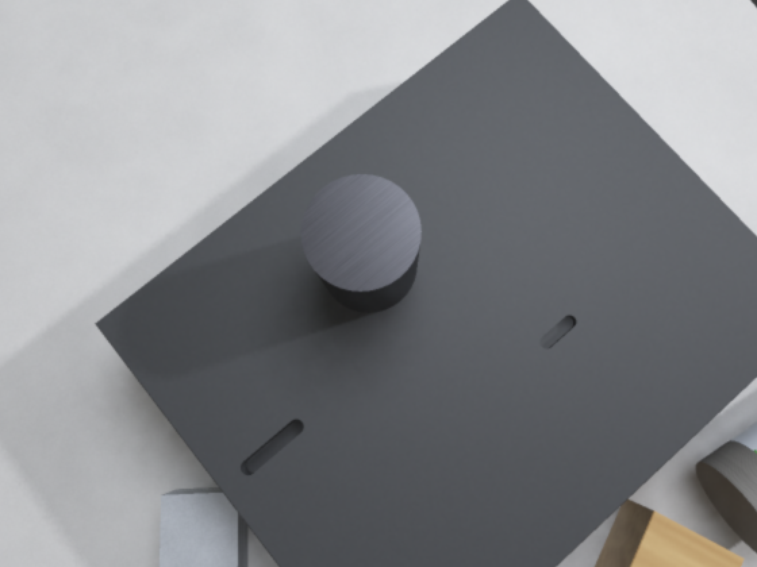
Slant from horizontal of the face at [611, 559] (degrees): 90
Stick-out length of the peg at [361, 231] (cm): 5
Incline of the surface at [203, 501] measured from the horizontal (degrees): 1
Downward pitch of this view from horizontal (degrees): 81
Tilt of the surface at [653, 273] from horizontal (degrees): 0
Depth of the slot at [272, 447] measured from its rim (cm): 1
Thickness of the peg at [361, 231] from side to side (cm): 3
